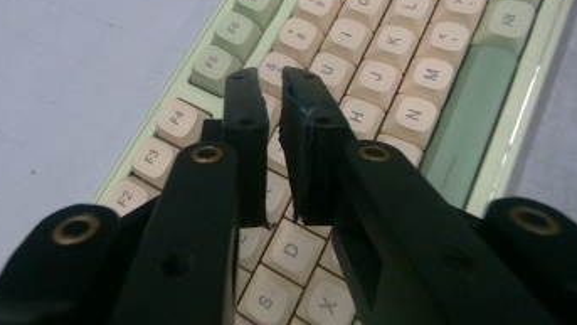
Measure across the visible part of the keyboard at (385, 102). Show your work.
Physical size ≈ 13.9 cm
Edge pixels: (222, 2), (509, 178)
Apparent size = sqrt((509 - 222)^2 + (178 - 2)^2) = 337 px
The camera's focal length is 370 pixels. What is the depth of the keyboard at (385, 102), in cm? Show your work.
Depth = focal length * physical size / apparent size = 370 * 13.9 / 337 = 15.3 cm
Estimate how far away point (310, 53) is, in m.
0.157
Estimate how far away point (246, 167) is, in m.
0.085
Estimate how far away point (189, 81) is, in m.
0.166
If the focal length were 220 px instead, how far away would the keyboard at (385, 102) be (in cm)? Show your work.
Depth = focal length * physical size / apparent size = 220 * 13.9 / 337 = 9.1 cm
